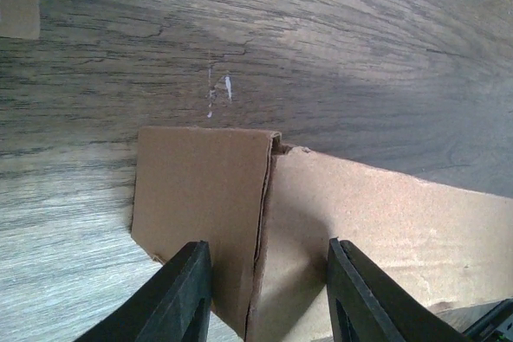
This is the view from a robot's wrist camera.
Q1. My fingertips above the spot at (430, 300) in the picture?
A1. Yes

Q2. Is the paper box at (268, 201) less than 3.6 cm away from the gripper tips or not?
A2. Yes

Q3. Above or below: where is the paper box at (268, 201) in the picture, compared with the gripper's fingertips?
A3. Above

